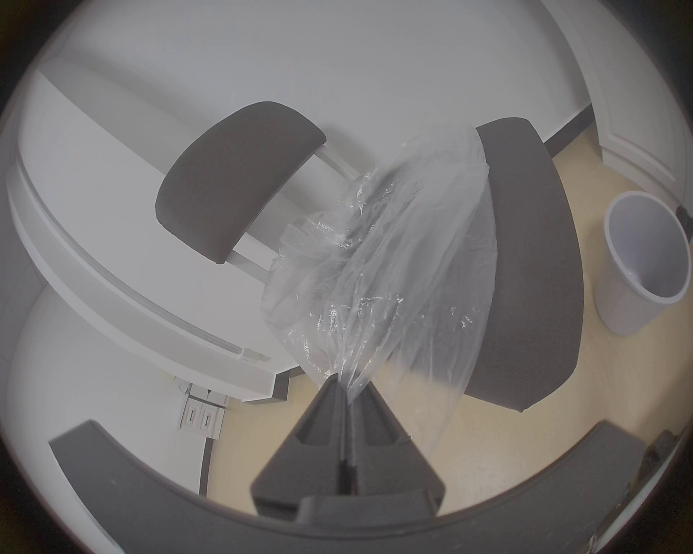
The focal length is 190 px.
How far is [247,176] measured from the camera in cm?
29.7

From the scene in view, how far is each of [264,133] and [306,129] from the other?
102 mm

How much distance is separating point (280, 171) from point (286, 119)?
144mm

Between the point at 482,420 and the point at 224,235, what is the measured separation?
698 mm

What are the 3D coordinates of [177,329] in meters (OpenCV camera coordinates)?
(-0.764, 0.238, 0.647)

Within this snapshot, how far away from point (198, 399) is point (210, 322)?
1.748 m

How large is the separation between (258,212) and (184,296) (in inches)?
19.13

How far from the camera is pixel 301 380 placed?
0.949 m

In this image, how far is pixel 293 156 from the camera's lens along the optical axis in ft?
1.146

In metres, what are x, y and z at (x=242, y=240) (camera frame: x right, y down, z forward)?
(-0.231, -0.082, 0.380)

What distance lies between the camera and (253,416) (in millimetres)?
1110

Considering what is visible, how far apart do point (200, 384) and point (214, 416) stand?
1.085 metres

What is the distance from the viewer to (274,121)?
322mm

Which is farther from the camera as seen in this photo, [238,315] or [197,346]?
[197,346]

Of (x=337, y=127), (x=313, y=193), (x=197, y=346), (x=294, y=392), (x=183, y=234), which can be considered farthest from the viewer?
(x=294, y=392)

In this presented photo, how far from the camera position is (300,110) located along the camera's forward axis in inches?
16.41

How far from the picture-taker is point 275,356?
0.821m

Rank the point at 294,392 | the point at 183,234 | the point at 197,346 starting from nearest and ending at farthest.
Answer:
the point at 183,234 → the point at 197,346 → the point at 294,392

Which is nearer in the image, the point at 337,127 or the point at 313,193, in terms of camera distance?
the point at 337,127

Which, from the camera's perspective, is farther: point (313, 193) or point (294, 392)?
point (294, 392)

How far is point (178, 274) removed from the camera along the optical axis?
0.455 meters

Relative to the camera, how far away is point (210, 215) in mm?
265

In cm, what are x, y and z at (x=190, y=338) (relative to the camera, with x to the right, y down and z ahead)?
(-73.4, 28.7, 69.7)
